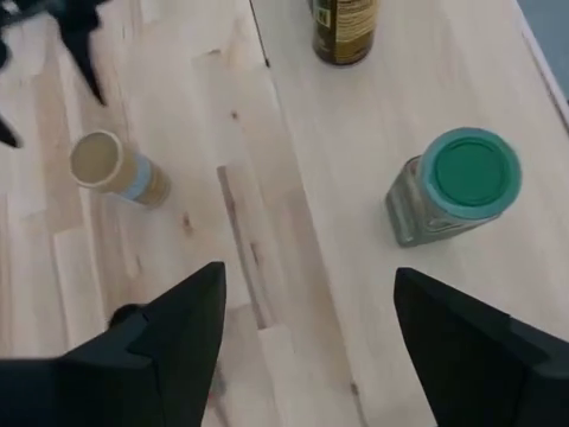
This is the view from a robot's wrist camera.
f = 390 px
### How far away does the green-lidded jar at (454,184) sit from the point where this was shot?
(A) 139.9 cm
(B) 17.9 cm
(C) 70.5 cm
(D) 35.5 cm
B

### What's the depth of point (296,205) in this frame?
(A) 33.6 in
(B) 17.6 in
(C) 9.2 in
B

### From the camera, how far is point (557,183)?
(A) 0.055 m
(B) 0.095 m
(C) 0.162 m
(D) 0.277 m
D

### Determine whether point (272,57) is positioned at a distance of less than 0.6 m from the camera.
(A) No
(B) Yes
B

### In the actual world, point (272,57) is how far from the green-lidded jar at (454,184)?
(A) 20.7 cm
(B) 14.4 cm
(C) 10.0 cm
A

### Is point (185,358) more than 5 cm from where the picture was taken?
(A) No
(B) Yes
B

